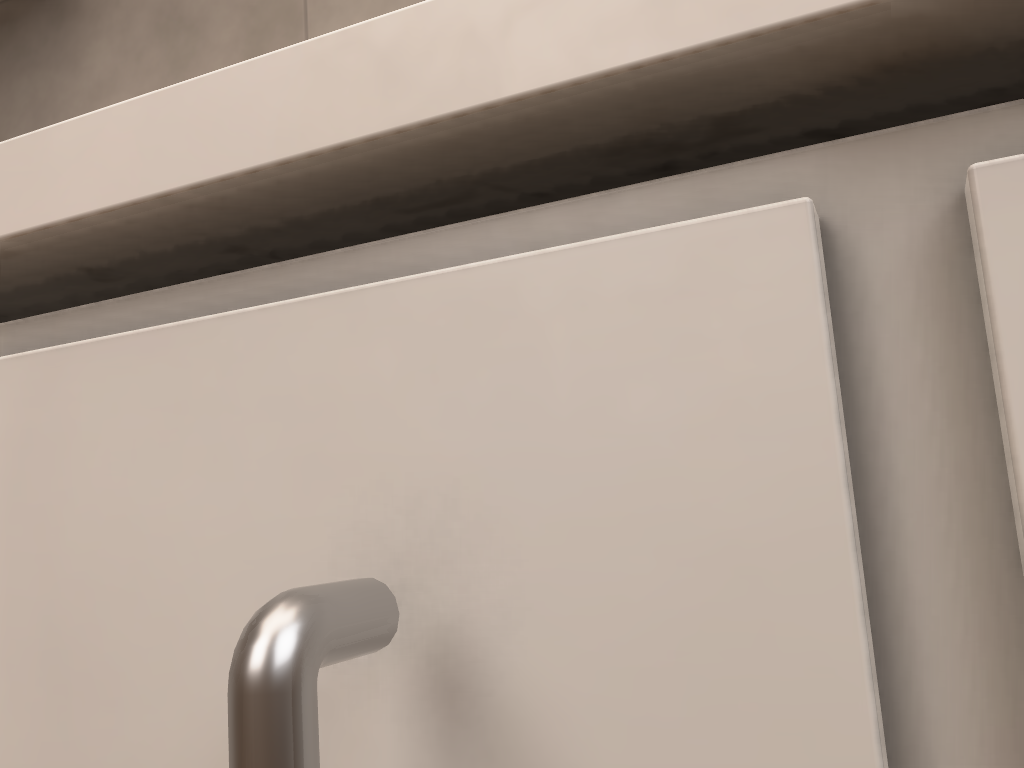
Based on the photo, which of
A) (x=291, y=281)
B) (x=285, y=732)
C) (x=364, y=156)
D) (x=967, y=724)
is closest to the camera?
(x=285, y=732)

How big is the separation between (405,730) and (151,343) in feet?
0.528

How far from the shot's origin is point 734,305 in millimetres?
239

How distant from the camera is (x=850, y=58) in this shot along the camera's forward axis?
24.7 centimetres

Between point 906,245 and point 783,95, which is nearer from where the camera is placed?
point 906,245

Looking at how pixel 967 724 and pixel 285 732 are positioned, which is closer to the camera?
pixel 285 732

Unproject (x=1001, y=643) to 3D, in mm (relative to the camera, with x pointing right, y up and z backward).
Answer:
(119, -63, -220)

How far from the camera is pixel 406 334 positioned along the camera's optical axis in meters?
0.279

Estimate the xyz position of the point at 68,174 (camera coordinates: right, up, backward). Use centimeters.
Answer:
(-16.1, 7.6, -33.0)

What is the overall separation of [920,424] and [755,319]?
0.163 feet

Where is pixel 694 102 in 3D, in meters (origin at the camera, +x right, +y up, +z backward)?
(0.054, 0.083, -0.267)

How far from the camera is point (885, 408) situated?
9.32 inches

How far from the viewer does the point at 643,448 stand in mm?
244

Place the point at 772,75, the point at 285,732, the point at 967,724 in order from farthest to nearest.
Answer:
the point at 772,75
the point at 967,724
the point at 285,732

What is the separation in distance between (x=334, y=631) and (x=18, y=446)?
19.7cm

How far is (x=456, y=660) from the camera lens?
0.260 metres

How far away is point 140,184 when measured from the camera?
31.4cm

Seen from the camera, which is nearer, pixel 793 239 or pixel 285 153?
pixel 793 239

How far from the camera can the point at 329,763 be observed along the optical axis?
0.896ft

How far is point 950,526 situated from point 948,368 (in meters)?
0.040

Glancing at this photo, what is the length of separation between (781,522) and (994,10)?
0.139 meters

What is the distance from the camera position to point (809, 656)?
0.222m

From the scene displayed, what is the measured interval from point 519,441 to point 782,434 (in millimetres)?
73
